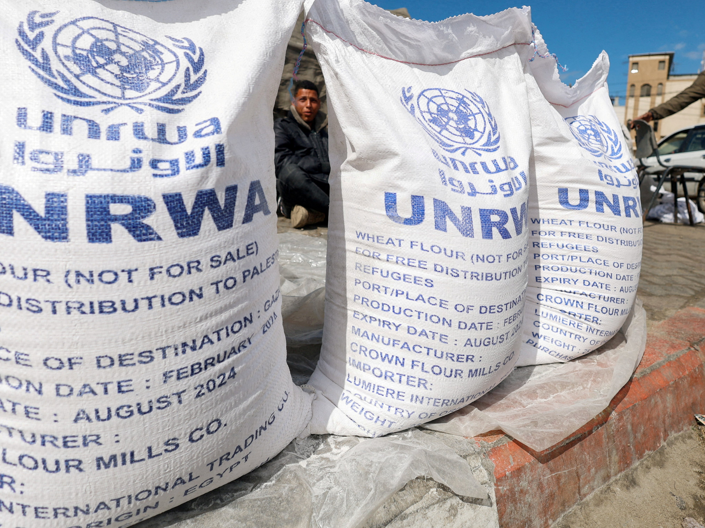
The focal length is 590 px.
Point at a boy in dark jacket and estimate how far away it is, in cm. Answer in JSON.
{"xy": [302, 158], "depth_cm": 345.5}
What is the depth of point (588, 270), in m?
1.578
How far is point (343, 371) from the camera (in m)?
1.366
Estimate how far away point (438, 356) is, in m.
1.294
